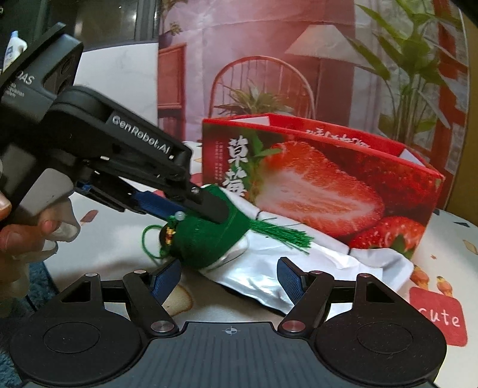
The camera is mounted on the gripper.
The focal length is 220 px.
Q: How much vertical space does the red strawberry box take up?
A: About 12.9 centimeters.
